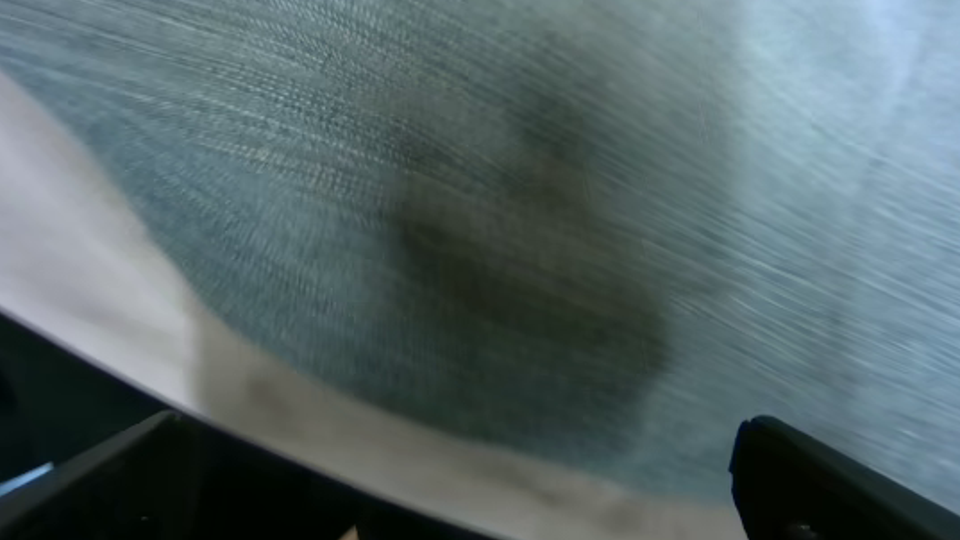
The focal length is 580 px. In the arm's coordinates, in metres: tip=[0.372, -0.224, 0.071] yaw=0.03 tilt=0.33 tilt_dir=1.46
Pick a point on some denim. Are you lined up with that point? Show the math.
Denim: at (617, 124)
Spot straight below the gripper: (455, 379)
Gap right in the image ≈ 0.034 m
Gap up in the image ≈ 0.055 m
Image right, in the arm's axes = (cos(yaw), sin(yaw)) = (cos(0.03), sin(0.03)) = (1.000, 0.030)
Image up, in the arm's axes = (-sin(yaw), cos(yaw)) = (-0.030, 1.000)
Move = gap right · image right + gap up · image up = 0.034 · (1.000, 0.030) + 0.055 · (-0.030, 1.000) = (0.032, 0.056) m
New position = tip + move = (0.372, -0.224) + (0.032, 0.056) = (0.404, -0.168) m
Distance to move = √(0.032² + 0.056²) = 0.064 m
Lined up (within 0.02 m)? 0.064 ≥ 0.02, so no
